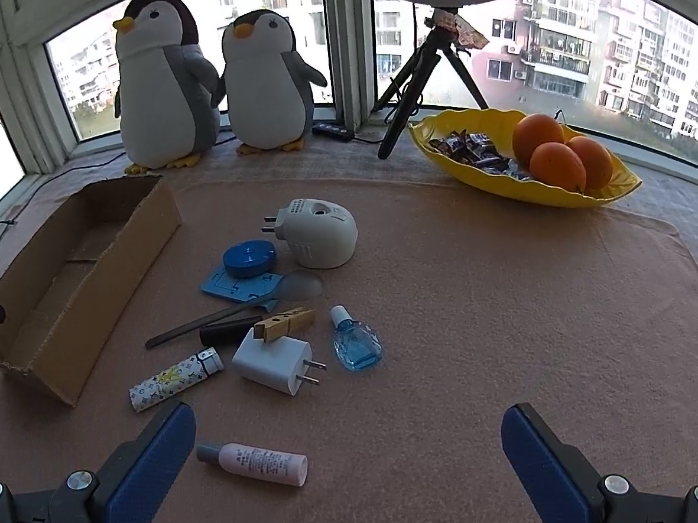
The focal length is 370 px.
What 3D move in camera directions (left/right, up/down, forward/back) takes the tripod at (x=419, y=67) to the position of the blue bottle at (x=356, y=345)? Give it in mm. left by 84, down by 325, back by 127
Is the blue bottle too wide to be grasped by fingers that can open only to 40 millimetres? Reply YES or NO. NO.
